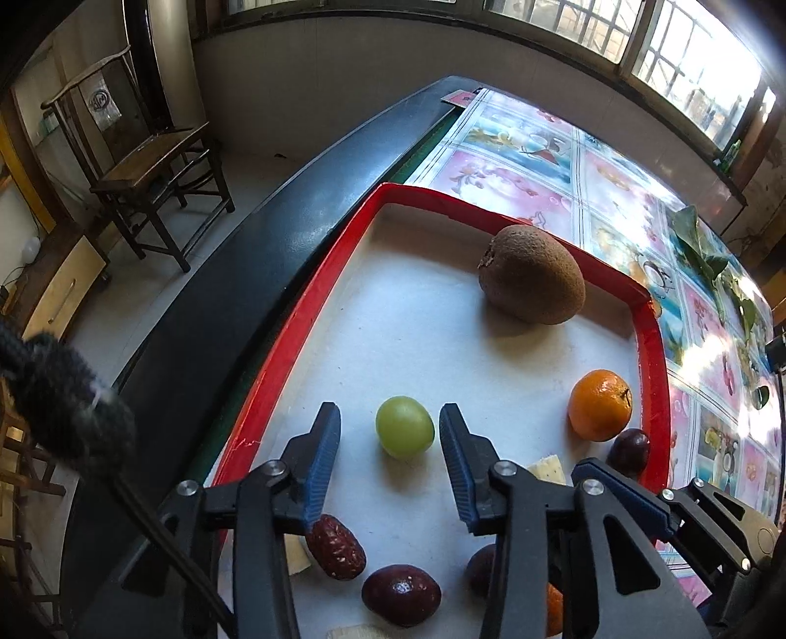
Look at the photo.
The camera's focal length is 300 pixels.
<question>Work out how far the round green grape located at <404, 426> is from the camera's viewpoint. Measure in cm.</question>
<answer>11.1 cm</answer>
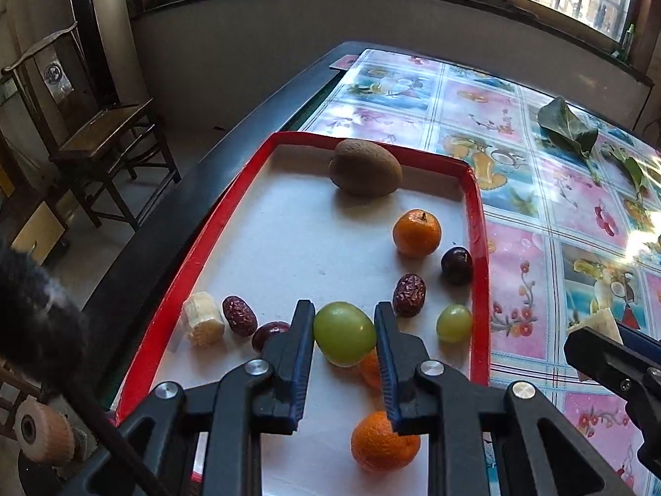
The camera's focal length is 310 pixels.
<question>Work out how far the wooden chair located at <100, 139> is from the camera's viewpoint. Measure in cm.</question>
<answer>86.2 cm</answer>
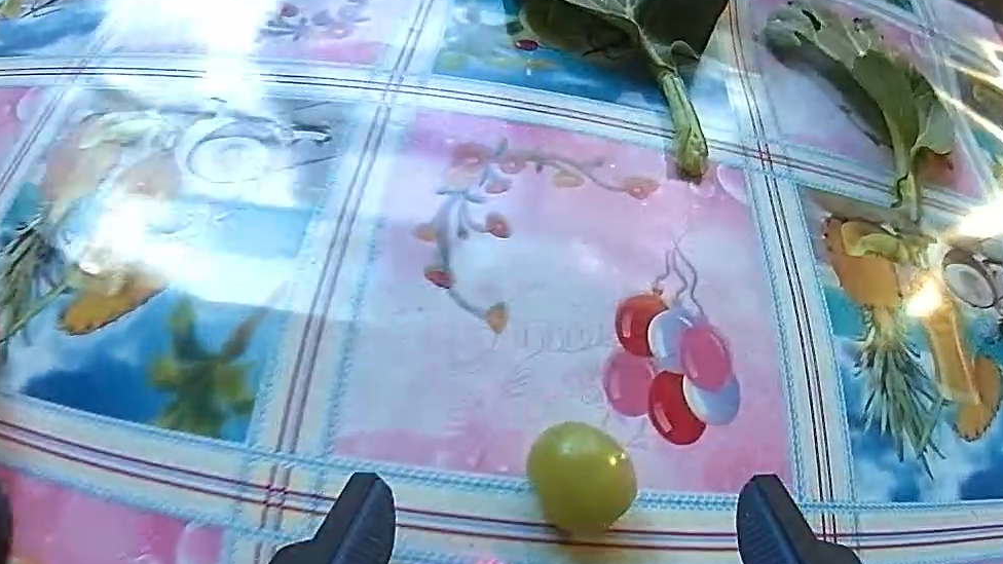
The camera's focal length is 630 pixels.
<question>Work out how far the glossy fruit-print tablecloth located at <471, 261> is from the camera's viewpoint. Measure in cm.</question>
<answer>18.0 cm</answer>
